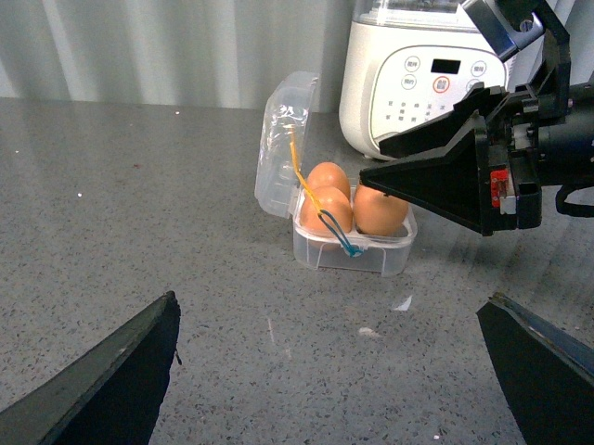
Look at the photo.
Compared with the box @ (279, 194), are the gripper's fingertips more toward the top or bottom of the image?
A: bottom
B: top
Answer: A
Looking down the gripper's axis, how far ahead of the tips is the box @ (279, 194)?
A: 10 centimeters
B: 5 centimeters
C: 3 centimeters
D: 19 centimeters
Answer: D
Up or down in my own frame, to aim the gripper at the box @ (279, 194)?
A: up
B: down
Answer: B
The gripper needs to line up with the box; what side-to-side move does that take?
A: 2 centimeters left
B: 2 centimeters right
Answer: A
